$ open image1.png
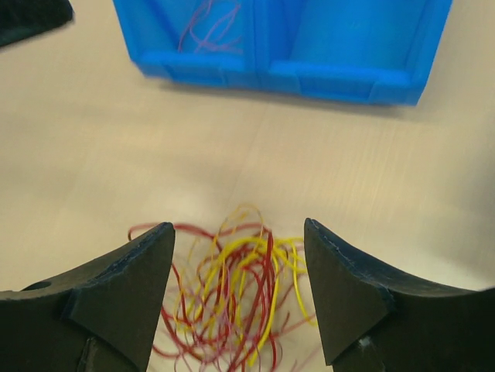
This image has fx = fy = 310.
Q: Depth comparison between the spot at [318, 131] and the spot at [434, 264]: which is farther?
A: the spot at [318, 131]
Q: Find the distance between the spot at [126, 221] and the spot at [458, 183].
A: 34.2cm
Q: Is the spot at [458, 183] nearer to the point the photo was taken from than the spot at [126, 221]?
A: yep
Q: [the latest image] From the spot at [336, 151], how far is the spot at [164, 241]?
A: 23.3cm
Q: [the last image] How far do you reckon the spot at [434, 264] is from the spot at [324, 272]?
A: 20.9cm
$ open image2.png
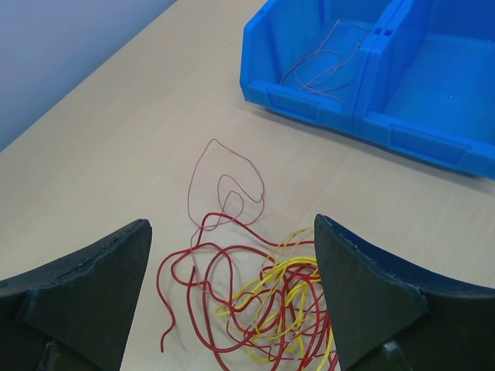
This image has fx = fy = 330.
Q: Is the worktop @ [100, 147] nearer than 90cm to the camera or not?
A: yep
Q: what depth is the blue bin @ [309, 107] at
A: 37.9cm
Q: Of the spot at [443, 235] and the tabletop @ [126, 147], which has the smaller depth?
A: the spot at [443, 235]
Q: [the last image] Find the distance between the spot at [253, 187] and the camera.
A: 39.6cm
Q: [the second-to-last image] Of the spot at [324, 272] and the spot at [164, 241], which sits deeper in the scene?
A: the spot at [164, 241]
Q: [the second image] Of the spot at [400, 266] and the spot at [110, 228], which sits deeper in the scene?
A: the spot at [110, 228]
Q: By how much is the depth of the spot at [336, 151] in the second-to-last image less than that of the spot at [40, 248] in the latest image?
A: 10.9cm
